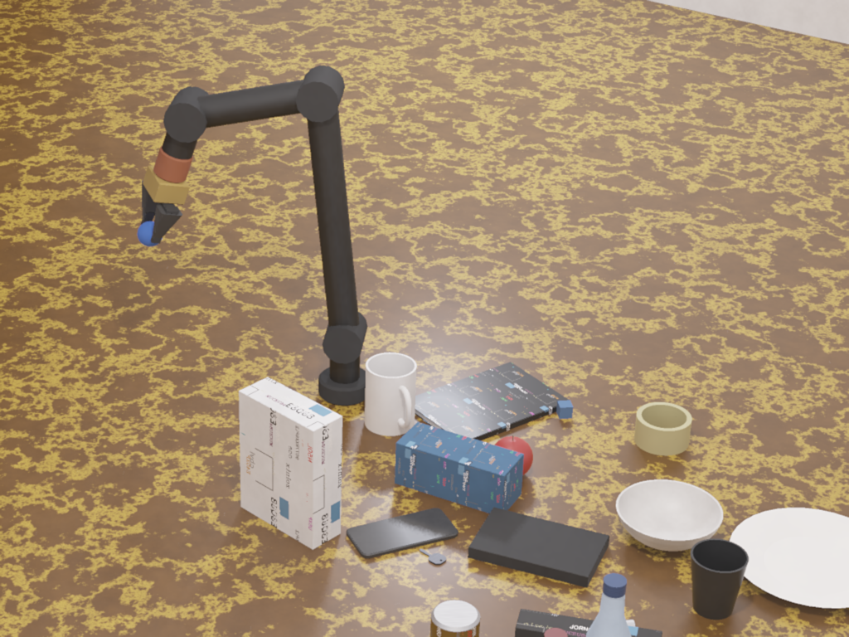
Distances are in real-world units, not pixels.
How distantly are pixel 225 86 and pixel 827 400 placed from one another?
1.857 m

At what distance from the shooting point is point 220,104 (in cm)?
286.4

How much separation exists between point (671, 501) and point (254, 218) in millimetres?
1275

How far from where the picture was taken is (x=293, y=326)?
3.326m

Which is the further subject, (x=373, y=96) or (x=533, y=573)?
(x=373, y=96)

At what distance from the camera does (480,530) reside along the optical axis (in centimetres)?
273.4

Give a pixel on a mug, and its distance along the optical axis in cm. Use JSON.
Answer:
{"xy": [390, 394], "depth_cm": 296.4}

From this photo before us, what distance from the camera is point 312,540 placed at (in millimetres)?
2702

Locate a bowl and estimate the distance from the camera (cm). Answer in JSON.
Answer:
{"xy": [668, 513], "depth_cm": 281.3}

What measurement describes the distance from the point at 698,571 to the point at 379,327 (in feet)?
3.191

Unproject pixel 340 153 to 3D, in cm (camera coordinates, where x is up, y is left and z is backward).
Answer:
(26.6, 13.6, -289.3)

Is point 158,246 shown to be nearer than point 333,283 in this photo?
No

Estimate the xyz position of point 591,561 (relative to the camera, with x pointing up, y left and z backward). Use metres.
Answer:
(-0.363, -0.249, -2.673)

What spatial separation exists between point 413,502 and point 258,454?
0.890ft

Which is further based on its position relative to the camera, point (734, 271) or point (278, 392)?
point (734, 271)

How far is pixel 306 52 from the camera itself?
4.617 m

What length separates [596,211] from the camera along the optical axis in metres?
3.821

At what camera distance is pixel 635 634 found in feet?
8.170

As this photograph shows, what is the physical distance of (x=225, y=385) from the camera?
313.0 centimetres
